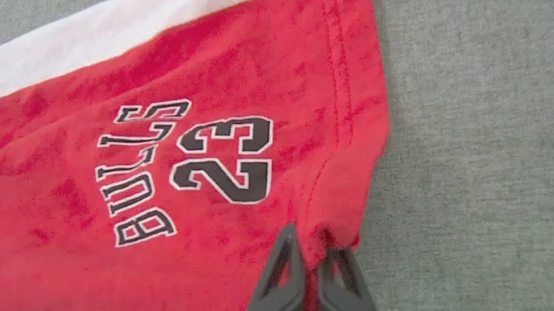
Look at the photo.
Tell me the distance between the camera and the stitched hem at pixel (340, 53). Answer in a sentence. Write "not visible" for anything that's not in the picture. The camera sees the stitched hem at pixel (340, 53) at a depth of 146 mm.
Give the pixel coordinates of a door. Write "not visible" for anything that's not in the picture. not visible
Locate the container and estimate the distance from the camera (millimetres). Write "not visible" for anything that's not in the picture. not visible
What's the depth to pixel (106, 77)? Answer in a sentence. The distance from the camera to pixel (106, 77) is 178 mm.
Where in the image do you see the can, and how far from the camera (in millimetres)? Write "not visible" for anything that's not in the picture. not visible
